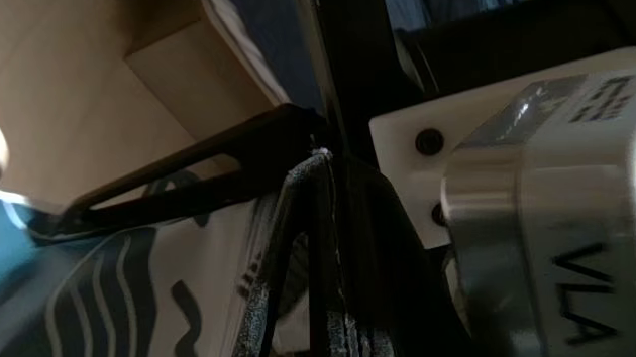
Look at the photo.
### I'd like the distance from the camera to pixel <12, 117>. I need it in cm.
119.5 centimetres

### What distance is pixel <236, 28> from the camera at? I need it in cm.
117.9 centimetres

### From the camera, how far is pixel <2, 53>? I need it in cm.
120.4 centimetres

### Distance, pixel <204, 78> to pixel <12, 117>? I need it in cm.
42.0 centimetres

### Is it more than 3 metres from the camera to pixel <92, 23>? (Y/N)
N

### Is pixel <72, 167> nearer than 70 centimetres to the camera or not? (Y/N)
N

